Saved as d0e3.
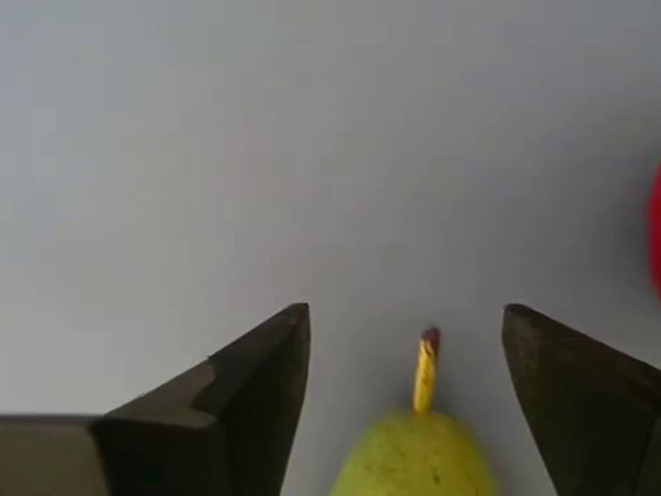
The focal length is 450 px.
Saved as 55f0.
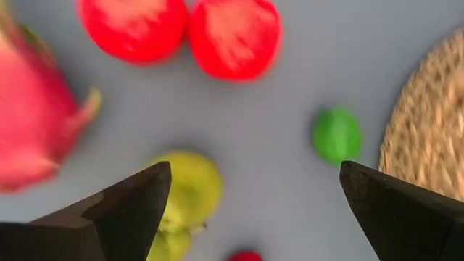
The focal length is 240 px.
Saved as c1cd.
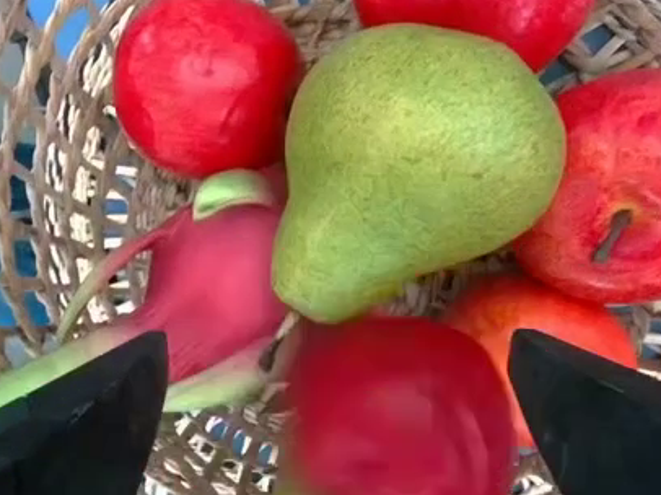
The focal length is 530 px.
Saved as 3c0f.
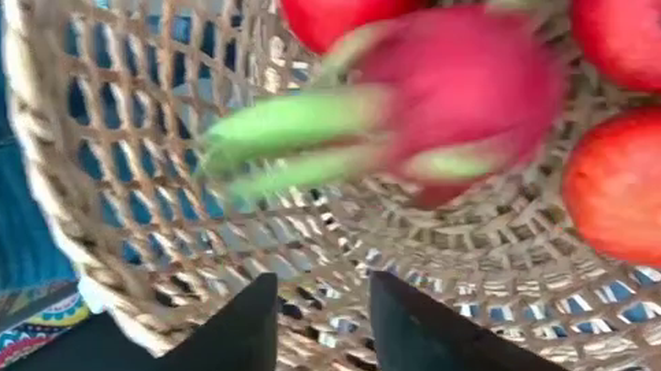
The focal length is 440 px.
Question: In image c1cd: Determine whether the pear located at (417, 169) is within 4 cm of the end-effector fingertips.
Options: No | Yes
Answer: No

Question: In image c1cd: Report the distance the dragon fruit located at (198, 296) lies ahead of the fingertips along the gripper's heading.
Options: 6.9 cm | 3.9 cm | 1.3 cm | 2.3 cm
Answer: 6.9 cm

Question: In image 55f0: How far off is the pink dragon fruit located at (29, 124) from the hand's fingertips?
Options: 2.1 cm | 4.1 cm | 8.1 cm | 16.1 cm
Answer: 16.1 cm

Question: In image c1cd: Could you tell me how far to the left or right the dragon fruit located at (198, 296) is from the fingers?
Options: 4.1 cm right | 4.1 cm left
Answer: 4.1 cm left

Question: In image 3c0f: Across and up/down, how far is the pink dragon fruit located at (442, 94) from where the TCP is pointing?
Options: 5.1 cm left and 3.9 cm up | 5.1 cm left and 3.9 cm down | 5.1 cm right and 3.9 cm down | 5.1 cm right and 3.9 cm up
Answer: 5.1 cm right and 3.9 cm up

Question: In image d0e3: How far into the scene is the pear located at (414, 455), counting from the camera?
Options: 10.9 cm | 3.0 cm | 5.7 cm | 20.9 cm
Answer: 10.9 cm

